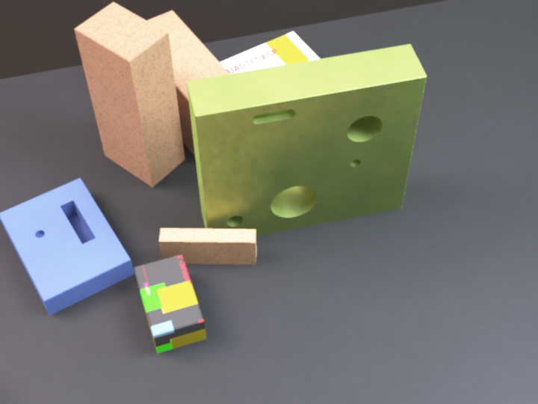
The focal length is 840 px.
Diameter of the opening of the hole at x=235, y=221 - 0.012 m
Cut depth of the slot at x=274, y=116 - 0.005 m
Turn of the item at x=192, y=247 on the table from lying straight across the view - 1 degree
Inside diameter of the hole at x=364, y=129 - 0.024 m
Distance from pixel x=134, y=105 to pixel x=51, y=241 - 0.113 m
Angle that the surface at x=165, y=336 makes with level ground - 89 degrees
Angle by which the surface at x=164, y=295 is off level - 0 degrees
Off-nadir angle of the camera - 38 degrees
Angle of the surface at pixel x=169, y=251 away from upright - 0 degrees
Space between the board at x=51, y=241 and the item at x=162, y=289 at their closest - 0.011 m
